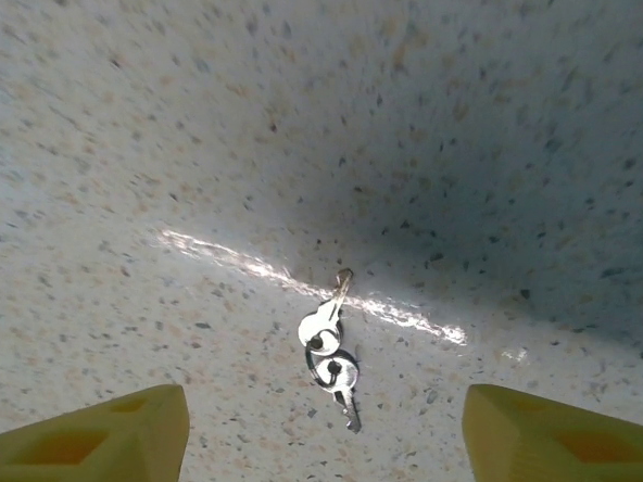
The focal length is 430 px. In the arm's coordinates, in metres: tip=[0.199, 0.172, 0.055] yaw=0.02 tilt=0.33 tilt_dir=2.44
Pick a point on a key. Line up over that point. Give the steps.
Key: at (328, 328)
Spot straight below the gripper: (358, 326)
Gap right in the picture ≈ -0.009 m
Gap up in the picture ≈ -0.002 m
Picture right, in the arm's axes = (cos(yaw), sin(yaw)) = (cos(0.02), sin(0.02)) = (1.000, 0.020)
Picture up, in the arm's axes = (-sin(yaw), cos(yaw)) = (-0.020, 1.000)
Move = gap right × picture right + gap up × picture up = -0.009 × (1.000, 0.020) + (-0.002) × (-0.020, 1.000) = (-0.009, -0.002) m
Target = tip + move = (0.199, 0.172) + (-0.009, -0.002) = (0.190, 0.170) m
Length of the move = √((-0.009)² + (-0.002)²) = 0.009 m
Lined up before moving (within 0.02 m)? 0.009 < 0.02, so yes
